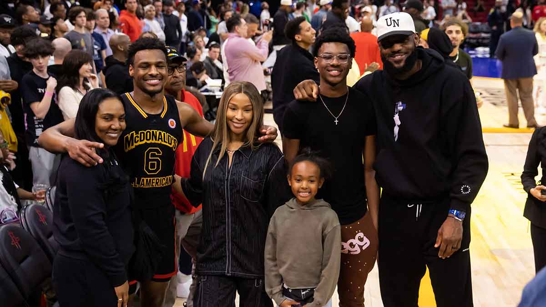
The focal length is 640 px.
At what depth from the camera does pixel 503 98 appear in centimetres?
1295

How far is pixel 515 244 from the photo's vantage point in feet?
18.5

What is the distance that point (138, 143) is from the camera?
321cm

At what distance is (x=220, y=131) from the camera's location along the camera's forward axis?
318 cm

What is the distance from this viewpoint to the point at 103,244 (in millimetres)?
2895

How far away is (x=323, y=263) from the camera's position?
3.05 metres

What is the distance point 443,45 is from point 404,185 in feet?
3.53

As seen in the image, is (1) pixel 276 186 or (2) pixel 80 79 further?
(2) pixel 80 79

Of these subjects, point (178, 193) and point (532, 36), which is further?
point (532, 36)

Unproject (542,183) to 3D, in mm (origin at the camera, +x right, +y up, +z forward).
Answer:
(1642, -183, 3926)

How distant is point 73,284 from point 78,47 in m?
5.68

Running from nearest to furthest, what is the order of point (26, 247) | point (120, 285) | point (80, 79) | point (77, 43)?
point (120, 285), point (26, 247), point (80, 79), point (77, 43)

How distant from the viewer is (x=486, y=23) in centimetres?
2416

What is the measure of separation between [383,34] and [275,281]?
1.27m

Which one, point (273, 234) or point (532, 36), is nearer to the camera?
point (273, 234)

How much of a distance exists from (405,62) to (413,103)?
19 centimetres

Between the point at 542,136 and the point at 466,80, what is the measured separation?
1.21 m

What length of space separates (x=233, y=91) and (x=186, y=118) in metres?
0.51

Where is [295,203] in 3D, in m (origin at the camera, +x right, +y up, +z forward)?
(0.11, -0.24, 3.09)

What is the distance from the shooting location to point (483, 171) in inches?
117

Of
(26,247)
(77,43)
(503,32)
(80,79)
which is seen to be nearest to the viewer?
(26,247)

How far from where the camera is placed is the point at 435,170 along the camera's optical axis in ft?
9.79

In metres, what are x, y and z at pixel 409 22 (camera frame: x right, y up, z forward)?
(0.63, 0.61, 2.99)
